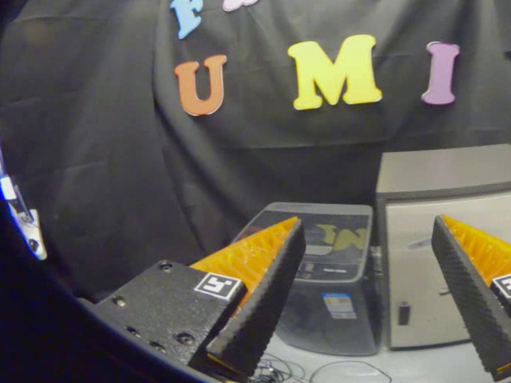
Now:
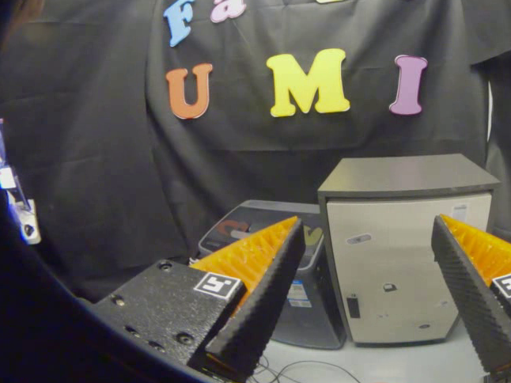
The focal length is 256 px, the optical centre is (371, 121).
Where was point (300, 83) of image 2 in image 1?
[326, 72]
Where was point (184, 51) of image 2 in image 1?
[195, 43]
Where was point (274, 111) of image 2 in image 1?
[297, 104]
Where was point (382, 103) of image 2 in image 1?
[414, 92]
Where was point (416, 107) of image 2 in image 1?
[450, 96]
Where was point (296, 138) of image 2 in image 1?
[322, 132]
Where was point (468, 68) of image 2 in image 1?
[502, 55]
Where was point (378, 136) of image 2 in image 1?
[409, 128]
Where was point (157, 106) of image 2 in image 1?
[166, 103]
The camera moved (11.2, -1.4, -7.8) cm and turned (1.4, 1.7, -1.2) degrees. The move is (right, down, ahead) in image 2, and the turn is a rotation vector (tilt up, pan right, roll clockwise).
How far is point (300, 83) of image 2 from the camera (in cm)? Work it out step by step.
In image 1: (326, 72)
Lens distortion: too large to triangulate
Estimated depth ~ 114.2 cm
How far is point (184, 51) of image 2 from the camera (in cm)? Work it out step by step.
In image 1: (195, 43)
Lens distortion: too large to triangulate
Estimated depth ~ 114.9 cm
